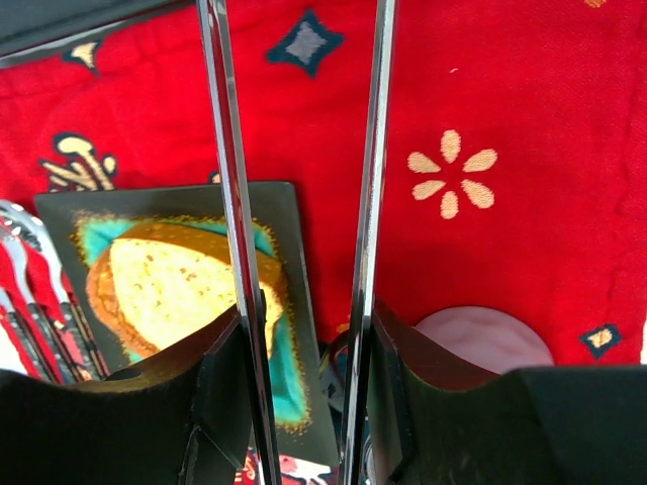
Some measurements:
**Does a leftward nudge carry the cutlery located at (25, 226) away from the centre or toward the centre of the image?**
away from the centre

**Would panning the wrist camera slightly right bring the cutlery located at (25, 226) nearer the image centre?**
no

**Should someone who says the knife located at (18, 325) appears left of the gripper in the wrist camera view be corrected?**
no

